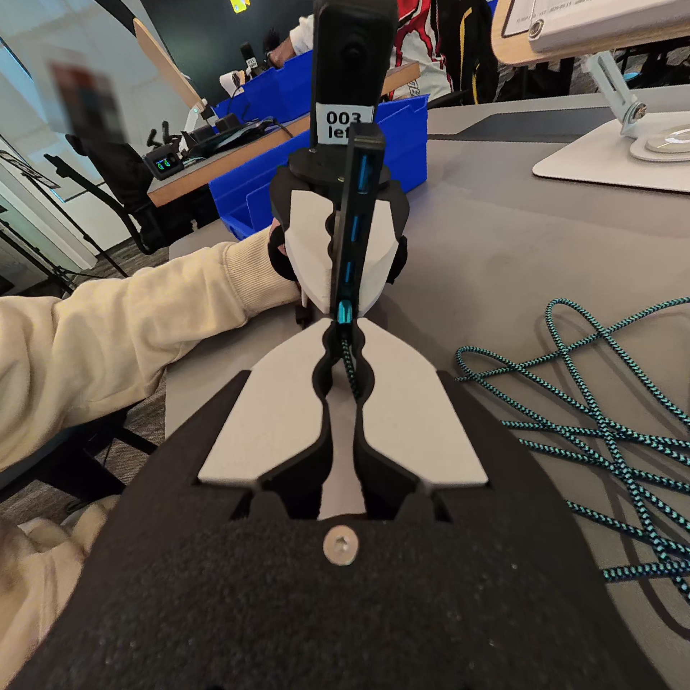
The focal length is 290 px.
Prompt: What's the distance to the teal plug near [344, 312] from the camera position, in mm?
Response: About 134 millimeters from the camera.

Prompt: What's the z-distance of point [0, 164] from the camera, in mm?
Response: 3395 millimeters from the camera.

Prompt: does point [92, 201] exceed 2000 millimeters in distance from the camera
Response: yes

